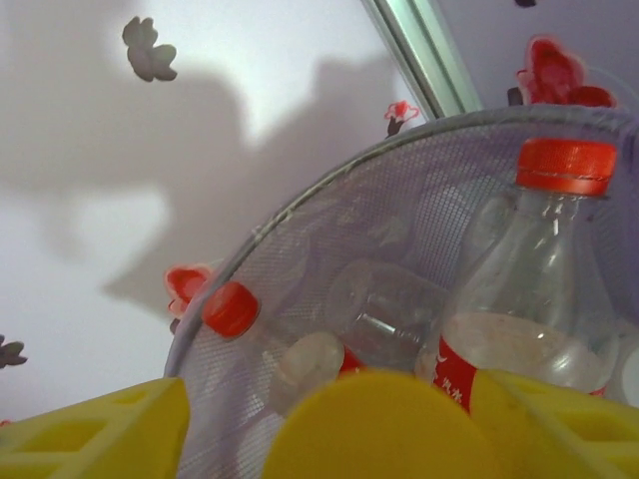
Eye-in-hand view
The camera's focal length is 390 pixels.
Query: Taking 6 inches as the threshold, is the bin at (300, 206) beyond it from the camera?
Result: yep
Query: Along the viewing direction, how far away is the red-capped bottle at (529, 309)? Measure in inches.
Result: ~5.6 inches
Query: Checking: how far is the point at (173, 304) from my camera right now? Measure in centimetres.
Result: ~35.1 centimetres
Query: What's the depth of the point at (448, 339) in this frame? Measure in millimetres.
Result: ~165 millimetres
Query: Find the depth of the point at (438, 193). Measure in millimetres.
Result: ~246 millimetres
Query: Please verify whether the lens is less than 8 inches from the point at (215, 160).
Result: nope
